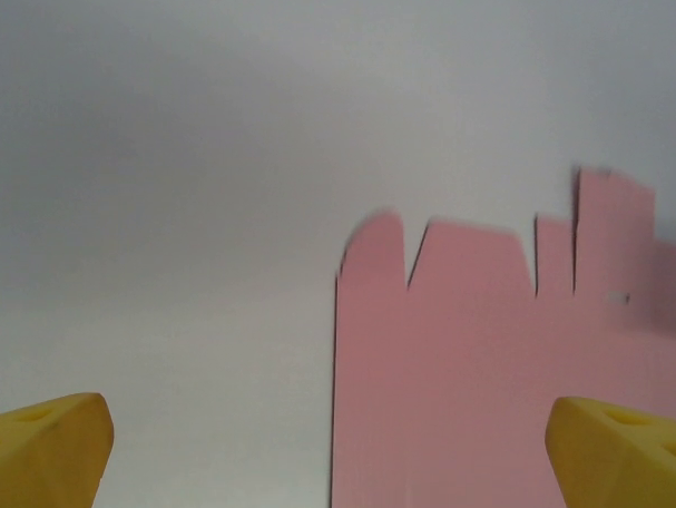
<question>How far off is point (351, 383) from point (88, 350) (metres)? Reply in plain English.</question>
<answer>Straight-line distance, point (88, 350) to point (351, 383): 0.109 metres.</answer>
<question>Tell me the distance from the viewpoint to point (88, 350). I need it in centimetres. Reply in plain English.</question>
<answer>Point (88, 350) appears at a camera distance of 14.6 centimetres.</answer>
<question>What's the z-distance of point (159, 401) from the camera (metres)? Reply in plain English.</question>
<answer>Point (159, 401) has a depth from the camera of 0.156 metres.</answer>
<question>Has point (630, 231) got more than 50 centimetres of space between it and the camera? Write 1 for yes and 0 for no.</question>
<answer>0</answer>
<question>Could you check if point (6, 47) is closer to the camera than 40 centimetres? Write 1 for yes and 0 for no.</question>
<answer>1</answer>
